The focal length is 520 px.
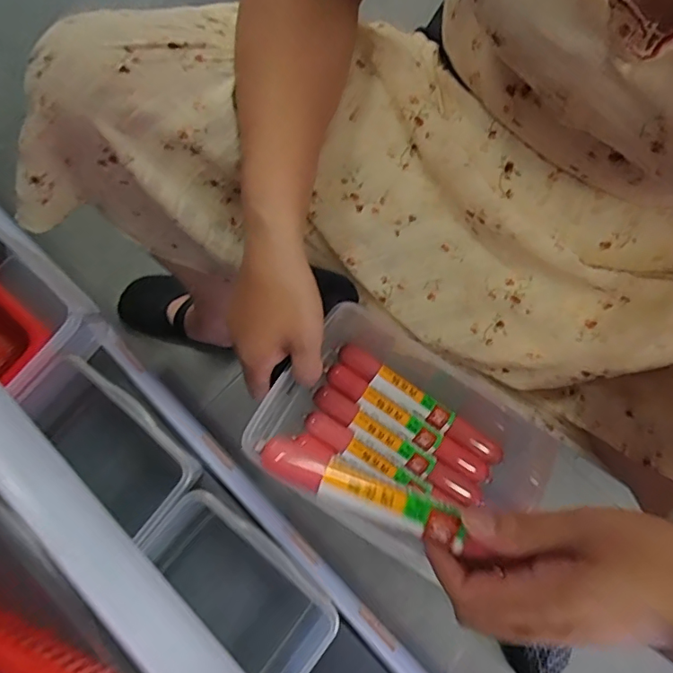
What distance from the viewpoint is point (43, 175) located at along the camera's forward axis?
427 mm

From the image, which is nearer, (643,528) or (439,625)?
(643,528)

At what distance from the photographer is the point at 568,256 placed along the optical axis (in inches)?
15.08

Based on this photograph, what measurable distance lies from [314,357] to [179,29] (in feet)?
0.861

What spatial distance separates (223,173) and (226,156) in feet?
0.059

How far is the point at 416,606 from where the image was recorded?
2.470ft

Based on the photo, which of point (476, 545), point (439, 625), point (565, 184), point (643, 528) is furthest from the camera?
point (439, 625)

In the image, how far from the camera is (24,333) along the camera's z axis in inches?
25.51

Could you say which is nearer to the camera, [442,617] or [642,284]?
[642,284]

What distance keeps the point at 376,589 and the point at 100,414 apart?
463 mm

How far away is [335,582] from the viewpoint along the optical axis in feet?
1.990

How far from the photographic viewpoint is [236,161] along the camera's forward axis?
404 mm

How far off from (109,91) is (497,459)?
442mm

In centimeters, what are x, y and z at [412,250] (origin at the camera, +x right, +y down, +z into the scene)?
(6.8, -7.7, 46.4)

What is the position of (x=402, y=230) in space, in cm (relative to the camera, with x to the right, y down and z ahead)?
(5.9, -9.5, 46.0)

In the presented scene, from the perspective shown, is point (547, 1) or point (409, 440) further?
point (409, 440)

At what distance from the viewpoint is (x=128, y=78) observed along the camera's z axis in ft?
1.213

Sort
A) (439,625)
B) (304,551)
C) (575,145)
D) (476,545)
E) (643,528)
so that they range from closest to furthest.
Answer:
(643,528) → (476,545) → (575,145) → (304,551) → (439,625)

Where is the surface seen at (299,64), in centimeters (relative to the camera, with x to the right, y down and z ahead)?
(-2.6, -19.1, 36.2)

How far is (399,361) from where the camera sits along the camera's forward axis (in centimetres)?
48.7

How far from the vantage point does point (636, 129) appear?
253 millimetres

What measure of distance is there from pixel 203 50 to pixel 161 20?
0.123 ft
